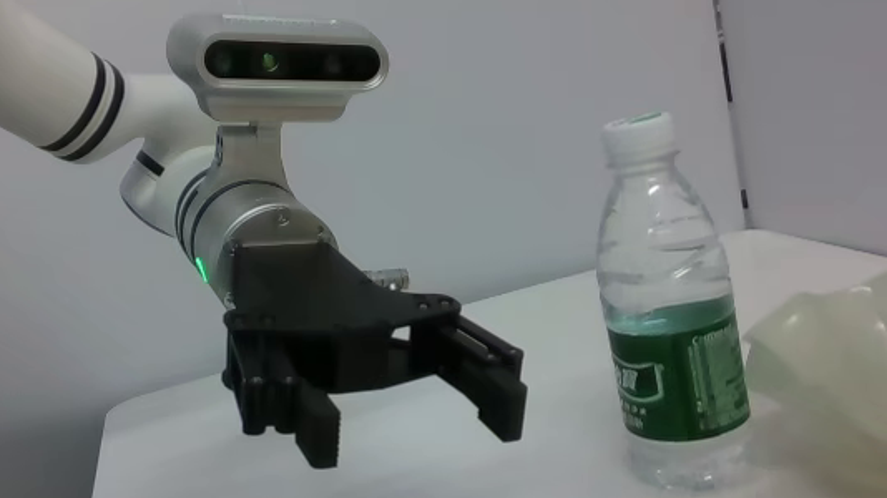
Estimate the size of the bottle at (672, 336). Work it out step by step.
True size ≈ 18.0 cm
Edges: (638, 117), (697, 490)
Apparent size = sqrt((697 - 638)^2 + (490 - 117)^2) = 378 px
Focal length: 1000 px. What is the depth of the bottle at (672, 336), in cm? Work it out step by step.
Distance from the camera = focal length * true size / apparent size = 1000 * 18.0 / 378 = 47.6 cm
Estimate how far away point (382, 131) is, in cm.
87.4
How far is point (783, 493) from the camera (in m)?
0.467
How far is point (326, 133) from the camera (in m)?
0.868
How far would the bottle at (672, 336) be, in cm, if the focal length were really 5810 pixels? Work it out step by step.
Distance from the camera = focal length * true size / apparent size = 5810 * 18.0 / 378 = 276.7 cm
